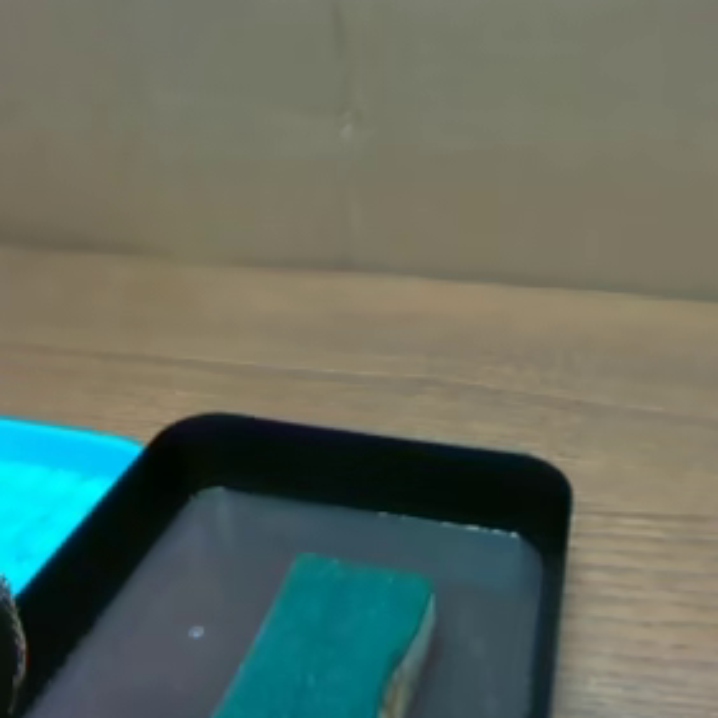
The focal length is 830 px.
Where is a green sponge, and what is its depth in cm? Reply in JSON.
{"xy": [347, 650], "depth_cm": 28.0}
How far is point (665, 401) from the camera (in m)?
0.479
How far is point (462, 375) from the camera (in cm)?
50.6
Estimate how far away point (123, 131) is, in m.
0.635
